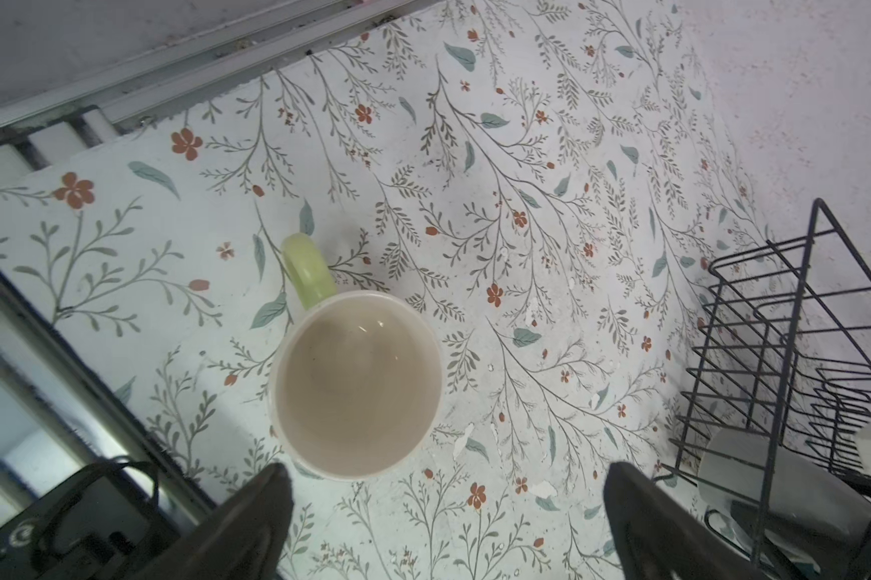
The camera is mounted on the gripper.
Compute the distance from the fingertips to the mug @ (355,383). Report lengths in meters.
0.173 m
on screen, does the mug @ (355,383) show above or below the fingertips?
above
